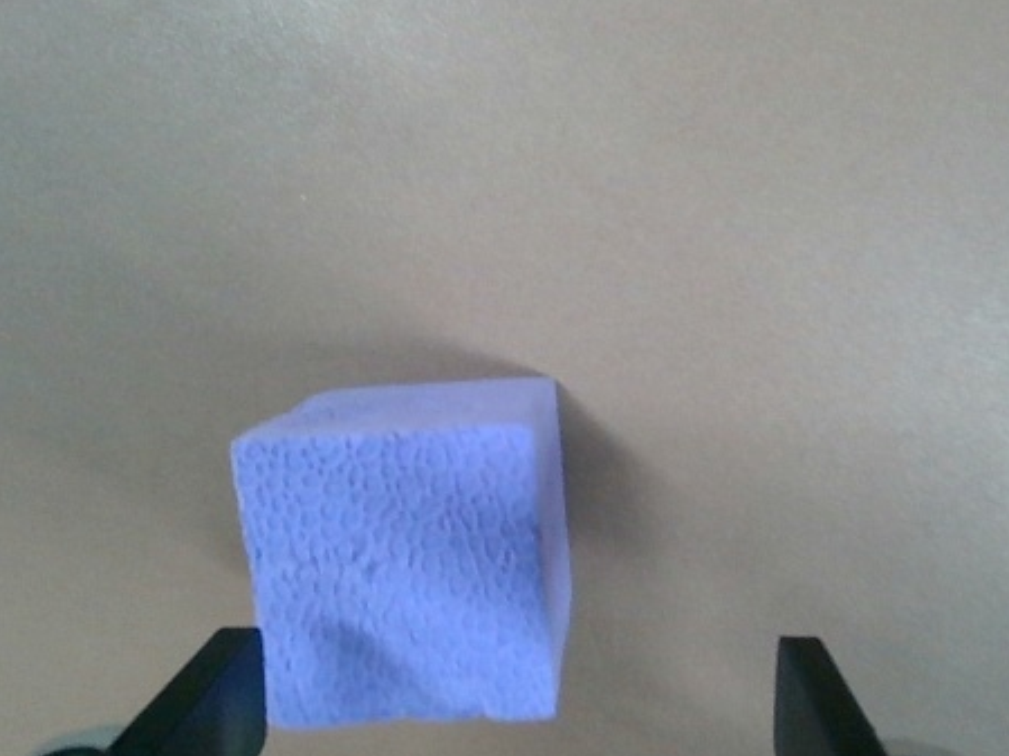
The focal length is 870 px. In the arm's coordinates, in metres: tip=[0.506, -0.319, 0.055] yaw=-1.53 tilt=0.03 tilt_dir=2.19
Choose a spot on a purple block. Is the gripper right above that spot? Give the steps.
Purple block: pixel (402, 508)
Spot straight below the gripper: (522, 679)
Error right in the picture ≈ -0.021 m
Error up in the picture ≈ 0.034 m
Picture right, in the arm's axes = (cos(yaw), sin(yaw)) = (cos(-1.53), sin(-1.53)) = (0.041, -0.999)
Picture up, in the arm's axes = (-sin(yaw), cos(yaw)) = (0.999, 0.041)
Move = error right * picture right + error up * picture up = -0.021 * (0.041, -0.999) + 0.034 * (0.999, 0.041) = (0.033, 0.022) m
Goal = tip + move = (0.506, -0.319) + (0.033, 0.022) = (0.539, -0.297) m
Length of the move = sqrt(0.033^2 + 0.022^2) = 0.040 m
Lined up (within 0.02 m)? 0.040 >= 0.02, so no
